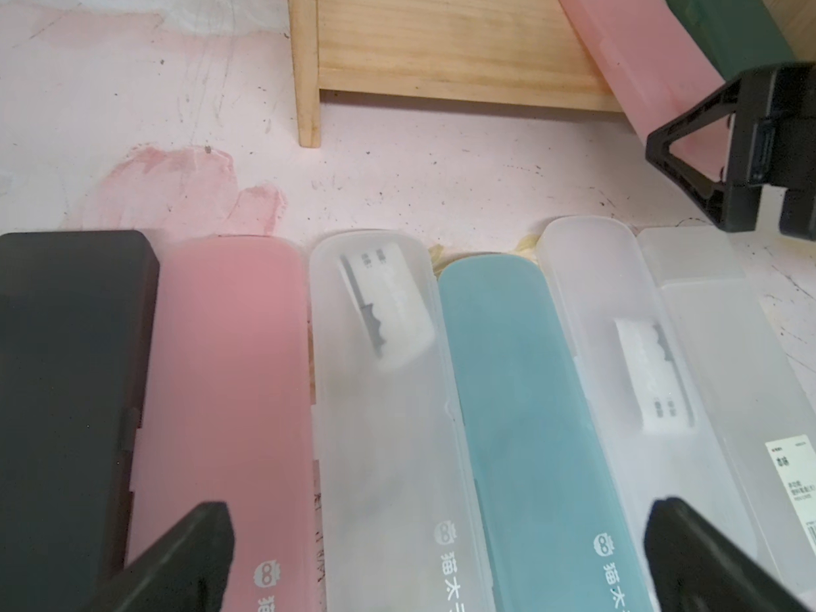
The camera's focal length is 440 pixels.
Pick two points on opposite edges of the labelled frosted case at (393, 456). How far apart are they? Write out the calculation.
Real span ≈ 7.5 cm
Edges: (319, 461), (467, 452)
Span in the image = √((467 − 319)² + (461 − 452)²) = 148 px
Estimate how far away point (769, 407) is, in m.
0.291
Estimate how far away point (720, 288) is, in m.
0.345
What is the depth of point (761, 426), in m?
0.281
